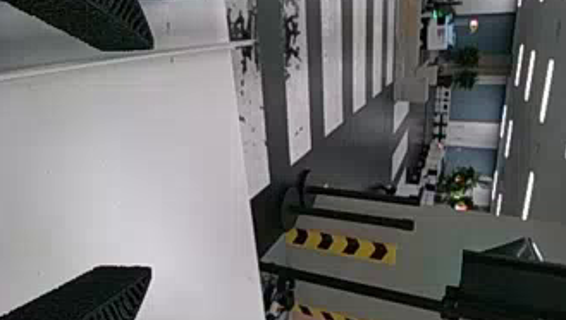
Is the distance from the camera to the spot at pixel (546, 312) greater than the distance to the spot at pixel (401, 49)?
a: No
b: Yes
a

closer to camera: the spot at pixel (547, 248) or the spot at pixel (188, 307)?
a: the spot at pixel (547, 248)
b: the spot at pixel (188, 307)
b

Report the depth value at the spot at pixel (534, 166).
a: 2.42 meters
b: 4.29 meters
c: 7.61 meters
c

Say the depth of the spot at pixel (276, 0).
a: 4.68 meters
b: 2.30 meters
b

